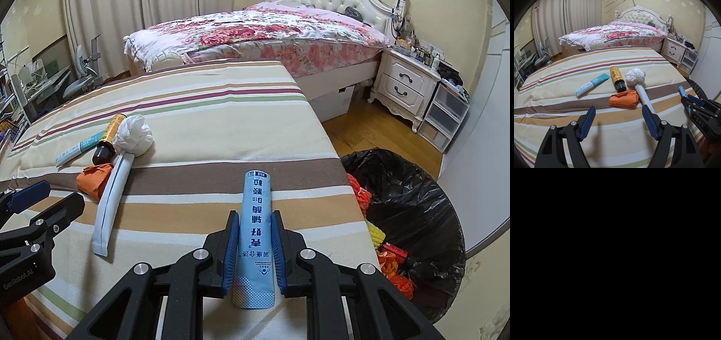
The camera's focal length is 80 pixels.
Determine the distance from the white-grey sachet located at (644, 96) to the teal-white sachet located at (591, 85).
A) 0.114 meters B) 0.061 meters
A
Report the depth value at the crumpled white bag located at (635, 76).
A) 0.107 meters B) 0.072 meters C) 0.048 meters D) 0.159 meters
D
So how far away from us is the striped cloth located at (566, 101) in this picture?
A) 0.087 meters B) 0.151 meters
B
What's the spatial distance between point (620, 104) and the yellow bottle located at (617, 78)?
A) 0.164 meters B) 0.055 meters C) 0.095 meters
B
How much distance separates the camera from the orange wrapper located at (624, 99)?
A) 0.091 meters B) 0.143 meters C) 0.058 meters
B
How far away from the viewer does the teal-white sachet located at (591, 85) sit?
A) 0.172 meters B) 0.246 meters
A
depth from camera for the yellow bottle located at (617, 78)
A) 0.077 meters B) 0.364 meters C) 0.790 meters D) 0.167 meters
D
